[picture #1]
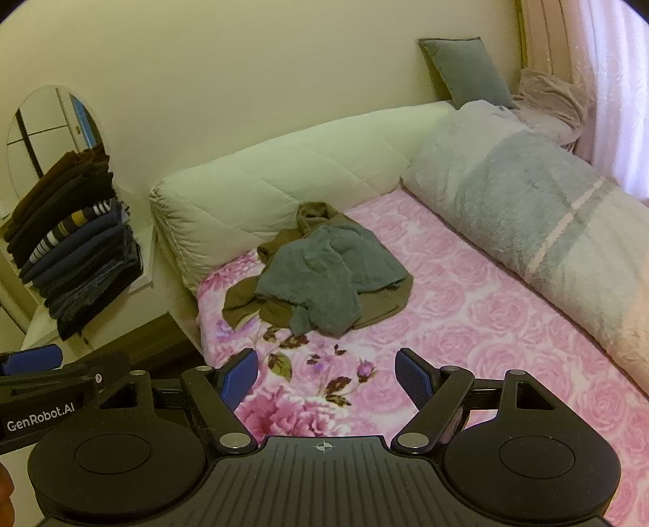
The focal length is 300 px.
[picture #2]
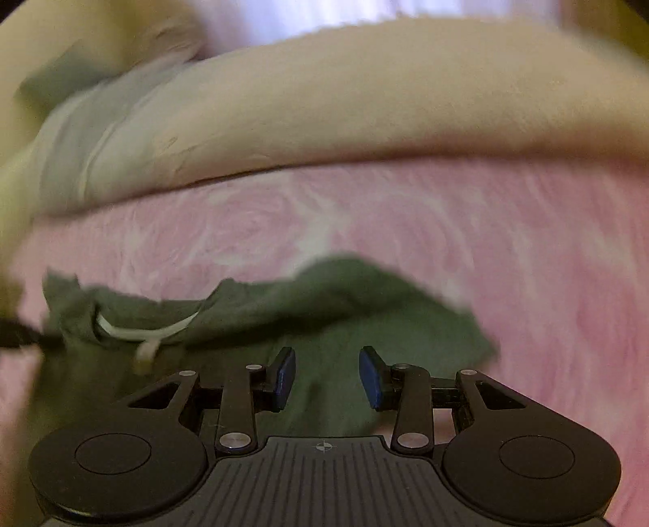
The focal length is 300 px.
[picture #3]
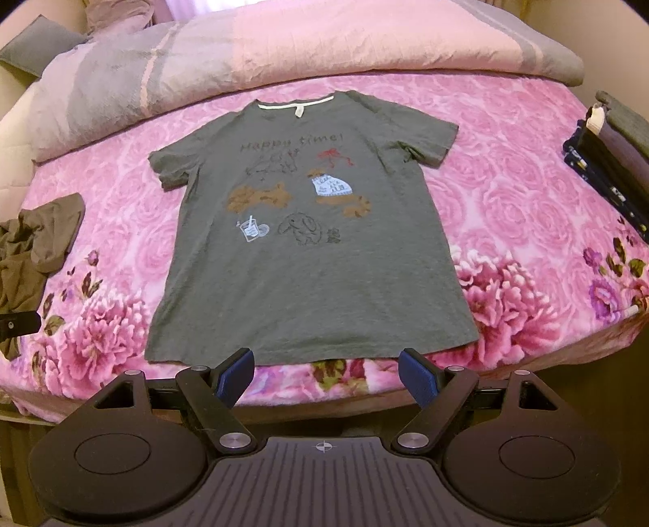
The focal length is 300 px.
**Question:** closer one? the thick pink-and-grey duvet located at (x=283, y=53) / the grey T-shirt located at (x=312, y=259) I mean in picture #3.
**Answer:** The grey T-shirt.

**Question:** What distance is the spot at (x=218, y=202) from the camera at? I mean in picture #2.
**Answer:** 36.4 cm.

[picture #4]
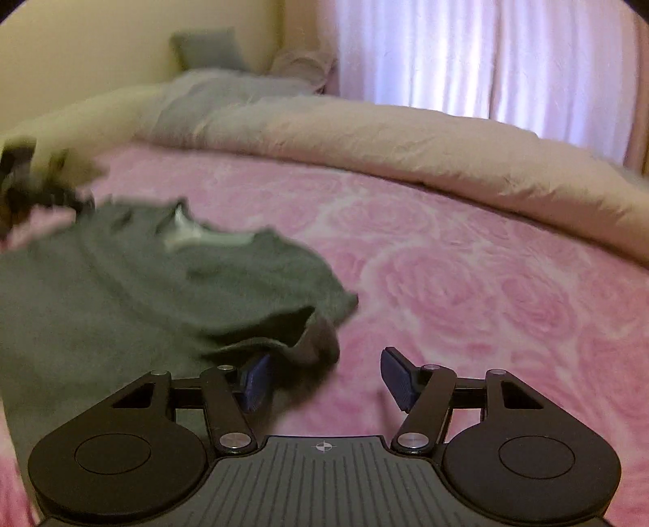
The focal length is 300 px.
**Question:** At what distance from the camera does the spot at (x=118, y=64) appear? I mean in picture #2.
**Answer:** 95.7 cm.

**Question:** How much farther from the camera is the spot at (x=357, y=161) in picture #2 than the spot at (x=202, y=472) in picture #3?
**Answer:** 28.7 cm.

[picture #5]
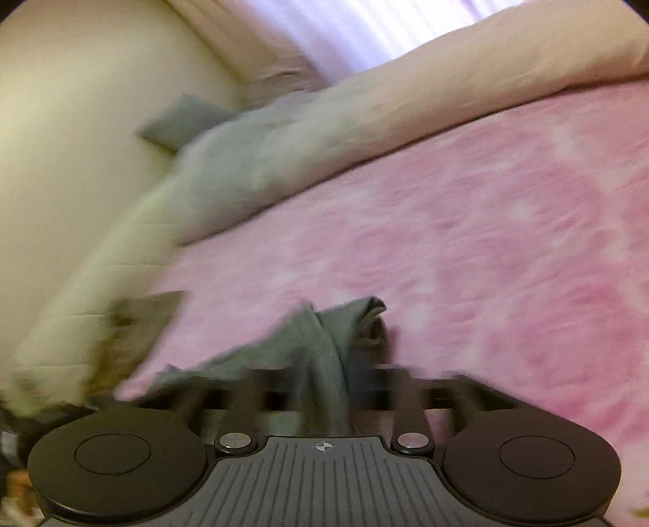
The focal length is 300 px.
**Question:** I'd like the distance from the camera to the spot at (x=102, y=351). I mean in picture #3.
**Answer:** 41.5 cm.

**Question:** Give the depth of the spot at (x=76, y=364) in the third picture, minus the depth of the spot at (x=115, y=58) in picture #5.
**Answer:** -51.4 cm.

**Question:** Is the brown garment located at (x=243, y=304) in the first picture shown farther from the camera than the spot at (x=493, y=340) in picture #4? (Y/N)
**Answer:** Y.

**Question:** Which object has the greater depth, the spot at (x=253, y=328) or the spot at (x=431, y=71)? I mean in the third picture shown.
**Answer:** The spot at (x=431, y=71).

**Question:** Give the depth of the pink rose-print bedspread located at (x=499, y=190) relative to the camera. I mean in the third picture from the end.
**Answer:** 46.6 cm.

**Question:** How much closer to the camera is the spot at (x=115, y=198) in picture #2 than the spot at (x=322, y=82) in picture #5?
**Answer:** 82.1 cm.

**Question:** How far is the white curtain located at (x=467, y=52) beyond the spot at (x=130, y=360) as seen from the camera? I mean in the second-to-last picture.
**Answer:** 84.8 cm.

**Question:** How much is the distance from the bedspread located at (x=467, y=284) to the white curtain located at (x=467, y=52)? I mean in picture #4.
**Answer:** 143.7 cm.

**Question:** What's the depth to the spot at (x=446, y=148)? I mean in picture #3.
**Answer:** 49.7 cm.

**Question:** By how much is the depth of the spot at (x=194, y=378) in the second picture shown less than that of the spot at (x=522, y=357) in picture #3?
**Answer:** 26.9 cm.

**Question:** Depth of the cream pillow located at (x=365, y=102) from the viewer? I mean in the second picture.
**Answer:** 29.7 cm.

